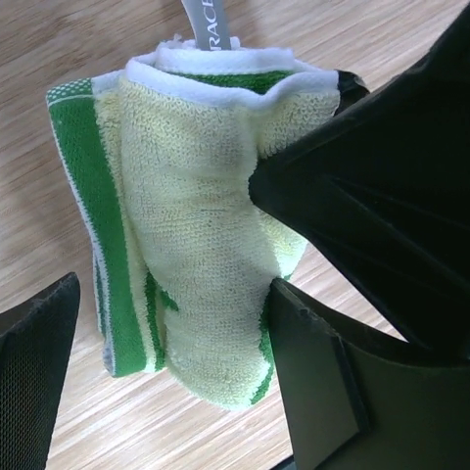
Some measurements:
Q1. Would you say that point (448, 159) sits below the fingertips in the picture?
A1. No.

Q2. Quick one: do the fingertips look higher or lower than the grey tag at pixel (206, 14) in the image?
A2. The fingertips are lower in the image.

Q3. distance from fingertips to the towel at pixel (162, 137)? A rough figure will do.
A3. 6 centimeters, roughly.

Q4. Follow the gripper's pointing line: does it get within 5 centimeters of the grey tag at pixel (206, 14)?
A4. No

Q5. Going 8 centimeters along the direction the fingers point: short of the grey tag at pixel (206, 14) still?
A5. No

